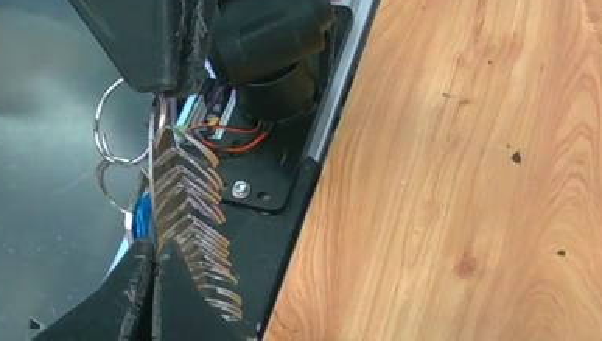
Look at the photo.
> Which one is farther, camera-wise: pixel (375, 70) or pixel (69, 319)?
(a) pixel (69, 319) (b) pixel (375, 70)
b
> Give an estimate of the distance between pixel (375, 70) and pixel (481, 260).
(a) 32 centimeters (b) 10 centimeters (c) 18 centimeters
c
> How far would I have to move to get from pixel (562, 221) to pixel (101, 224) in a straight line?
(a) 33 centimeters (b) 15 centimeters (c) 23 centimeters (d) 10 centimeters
a
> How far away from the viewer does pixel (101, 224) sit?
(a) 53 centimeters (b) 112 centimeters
a
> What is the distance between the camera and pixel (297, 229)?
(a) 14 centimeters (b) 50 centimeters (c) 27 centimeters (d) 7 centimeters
b
